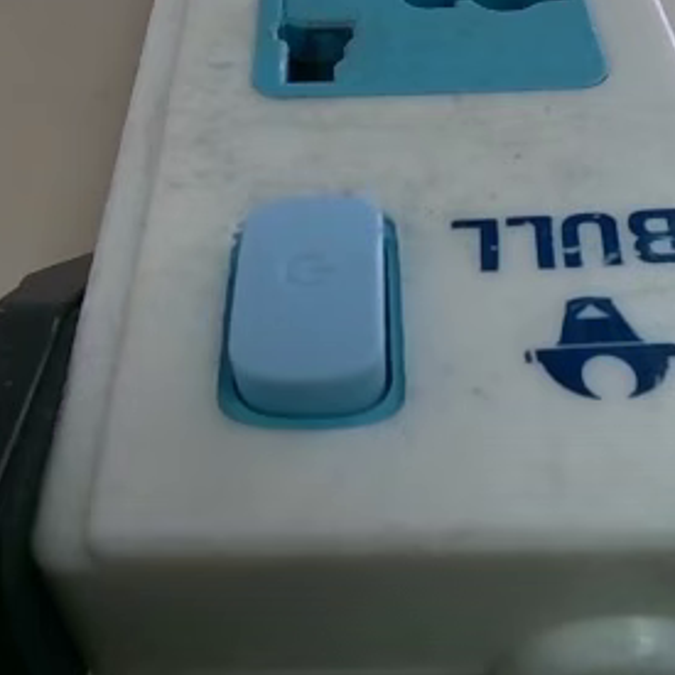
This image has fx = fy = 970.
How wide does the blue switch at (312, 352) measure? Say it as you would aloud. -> twelve millimetres
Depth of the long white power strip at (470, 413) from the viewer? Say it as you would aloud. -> sixty-five millimetres
